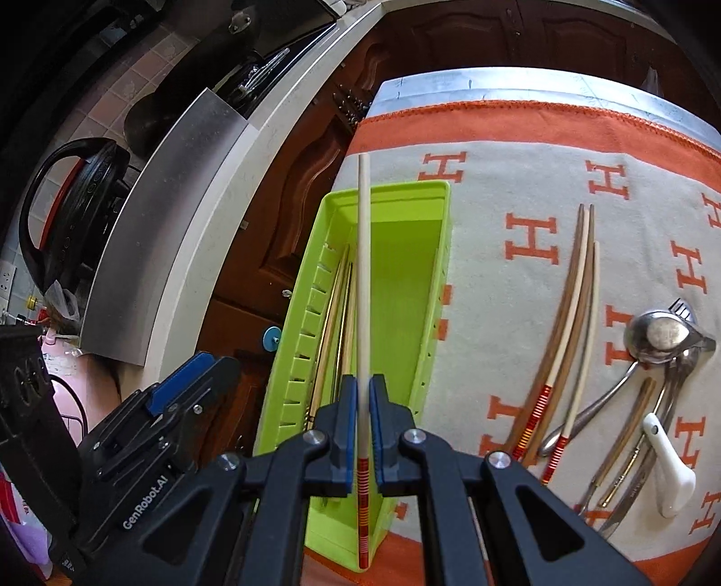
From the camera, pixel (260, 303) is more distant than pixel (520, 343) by 0.178 metres.
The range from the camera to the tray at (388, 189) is 0.214 metres.
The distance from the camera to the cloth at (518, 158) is 0.208 metres.
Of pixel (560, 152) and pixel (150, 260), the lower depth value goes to pixel (560, 152).
